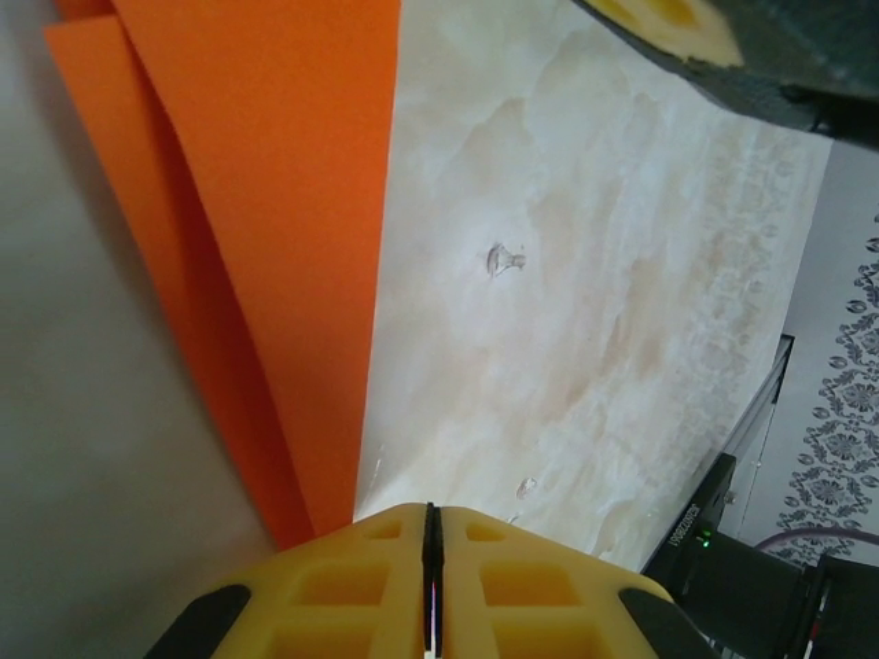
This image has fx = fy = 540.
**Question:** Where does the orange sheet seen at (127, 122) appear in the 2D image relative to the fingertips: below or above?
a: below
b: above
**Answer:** b

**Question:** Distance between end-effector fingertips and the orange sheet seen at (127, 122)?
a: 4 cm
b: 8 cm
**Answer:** b

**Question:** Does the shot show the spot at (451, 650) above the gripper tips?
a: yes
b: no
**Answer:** b

